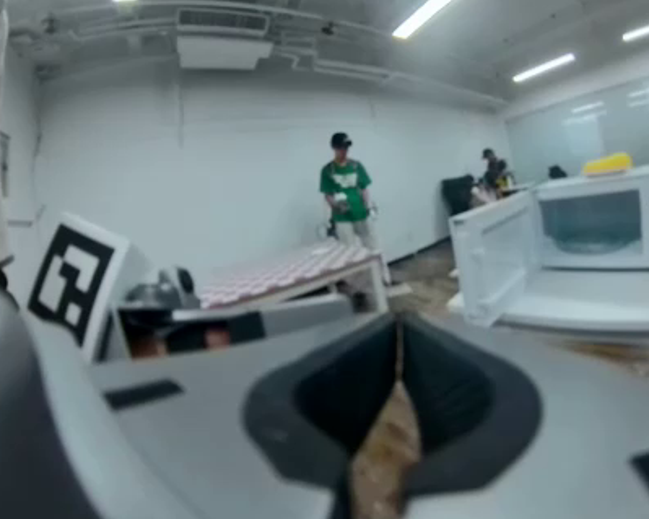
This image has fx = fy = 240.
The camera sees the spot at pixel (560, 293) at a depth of 0.42 m.
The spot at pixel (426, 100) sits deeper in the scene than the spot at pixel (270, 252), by 0.47 m.
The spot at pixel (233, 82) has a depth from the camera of 2.61 m.
